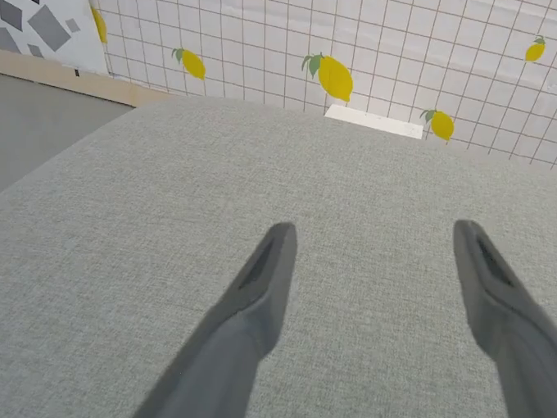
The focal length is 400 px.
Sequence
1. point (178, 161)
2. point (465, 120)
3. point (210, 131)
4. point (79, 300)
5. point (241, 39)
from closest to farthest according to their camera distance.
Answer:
1. point (79, 300)
2. point (178, 161)
3. point (210, 131)
4. point (465, 120)
5. point (241, 39)

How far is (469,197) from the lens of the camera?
293 mm

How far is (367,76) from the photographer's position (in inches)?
33.09

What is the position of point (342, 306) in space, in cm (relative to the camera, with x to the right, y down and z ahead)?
(3.4, 5.2, 21.1)

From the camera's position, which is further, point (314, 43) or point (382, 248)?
point (314, 43)

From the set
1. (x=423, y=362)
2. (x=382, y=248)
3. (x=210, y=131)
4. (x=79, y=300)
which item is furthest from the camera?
(x=210, y=131)

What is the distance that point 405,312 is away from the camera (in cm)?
20.7

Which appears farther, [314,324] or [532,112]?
[532,112]

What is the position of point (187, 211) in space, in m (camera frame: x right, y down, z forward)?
(-0.057, 0.001, 0.275)

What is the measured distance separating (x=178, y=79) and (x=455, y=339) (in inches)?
38.00

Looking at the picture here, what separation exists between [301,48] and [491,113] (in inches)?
16.97

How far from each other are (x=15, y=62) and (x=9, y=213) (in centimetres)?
110.2

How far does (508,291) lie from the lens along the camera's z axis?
0.072 metres

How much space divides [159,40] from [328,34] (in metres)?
0.401

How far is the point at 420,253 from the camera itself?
0.242 metres

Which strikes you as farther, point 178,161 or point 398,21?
point 398,21

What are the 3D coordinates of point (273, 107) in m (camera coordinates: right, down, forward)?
(-0.004, -0.108, 0.434)

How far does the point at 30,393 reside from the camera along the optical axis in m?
0.186

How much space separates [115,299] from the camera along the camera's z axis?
8.72 inches

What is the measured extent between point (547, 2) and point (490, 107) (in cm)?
21.9

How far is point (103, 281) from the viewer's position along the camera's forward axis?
23.2 centimetres

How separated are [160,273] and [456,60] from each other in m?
0.745

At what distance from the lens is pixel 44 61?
3.735 feet
